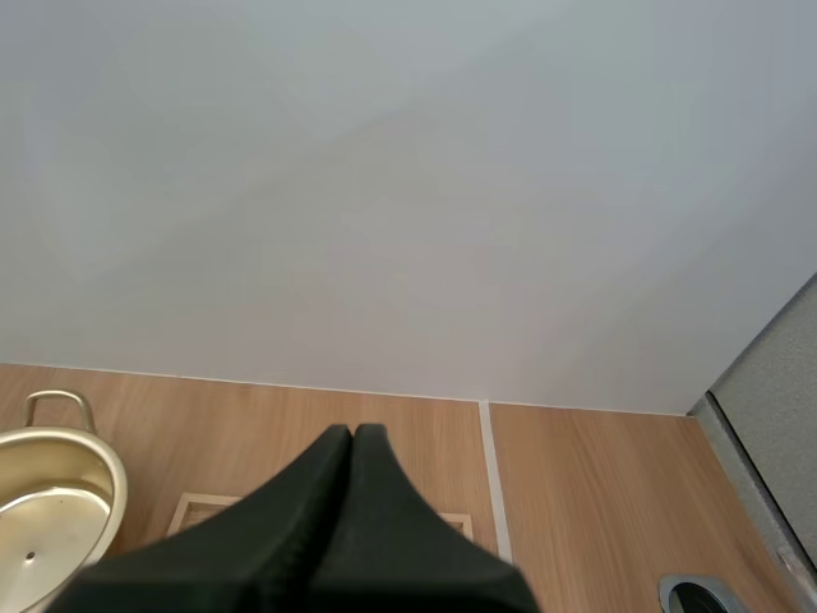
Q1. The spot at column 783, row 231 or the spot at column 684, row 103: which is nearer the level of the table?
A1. spot at column 783, row 231

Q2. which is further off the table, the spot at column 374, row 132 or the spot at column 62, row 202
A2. spot at column 374, row 132

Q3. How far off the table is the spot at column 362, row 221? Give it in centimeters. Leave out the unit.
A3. 23.3

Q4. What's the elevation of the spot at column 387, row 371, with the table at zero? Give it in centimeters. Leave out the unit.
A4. 3.9

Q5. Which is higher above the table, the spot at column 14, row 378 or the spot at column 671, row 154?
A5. spot at column 671, row 154

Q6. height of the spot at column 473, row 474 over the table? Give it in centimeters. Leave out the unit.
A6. 0.0

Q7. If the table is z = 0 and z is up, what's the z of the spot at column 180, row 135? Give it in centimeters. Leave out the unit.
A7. 29.2

